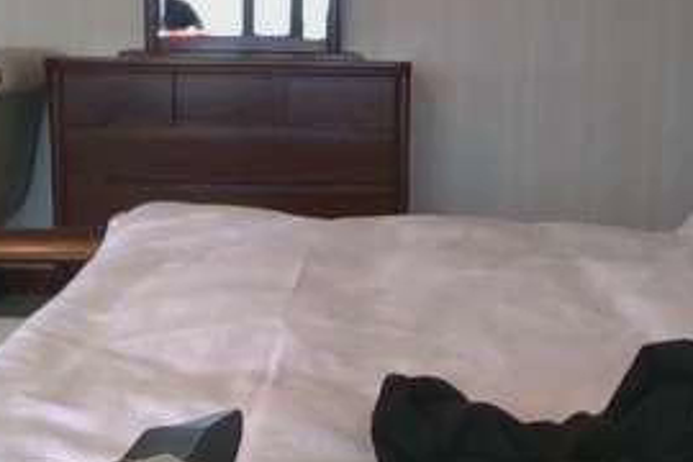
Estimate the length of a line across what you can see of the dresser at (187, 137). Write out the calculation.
Physical size: about 114.1 cm
Edge pixels: (49, 142), (406, 130)
Size in pixels = sqrt((406 - 49)^2 + (142 - 130)^2) = 357 px
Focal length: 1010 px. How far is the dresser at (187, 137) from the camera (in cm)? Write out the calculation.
Depth = focal length * physical size / size in pixels = 1010 * 114.1 / 357 = 322.8 cm
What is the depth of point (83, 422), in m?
0.791
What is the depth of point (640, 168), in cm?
387.9
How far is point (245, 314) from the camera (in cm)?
108.2
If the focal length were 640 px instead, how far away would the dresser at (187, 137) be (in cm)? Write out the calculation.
Depth = focal length * physical size / size in pixels = 640 * 114.1 / 357 = 204.5 cm
